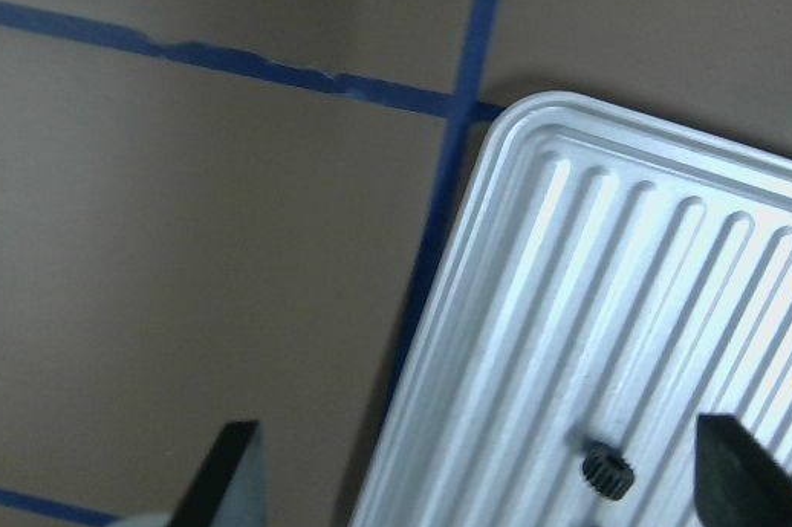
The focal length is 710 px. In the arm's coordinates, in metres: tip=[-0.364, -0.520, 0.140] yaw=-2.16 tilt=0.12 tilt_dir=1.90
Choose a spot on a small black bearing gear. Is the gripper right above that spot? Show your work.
Small black bearing gear: at (606, 469)
Spot straight below the gripper: (476, 243)
Gap right in the picture ≈ 0.054 m
Gap up in the picture ≈ -0.096 m
Picture right, in the arm's axes = (cos(yaw), sin(yaw)) = (cos(-2.16), sin(-2.16)) = (-0.556, -0.831)
Picture up, in the arm's axes = (-sin(yaw), cos(yaw)) = (0.831, -0.556)
Move = gap right × picture right + gap up × picture up = 0.054 × (-0.556, -0.831) + (-0.096) × (0.831, -0.556) = (-0.110, 0.009) m
Target = tip + move = (-0.364, -0.520) + (-0.110, 0.009) = (-0.474, -0.511) m
Length of the move = √((-0.110)² + 0.009²) = 0.110 m
Lined up (within 0.02 m)? 0.110 ≥ 0.02, so no
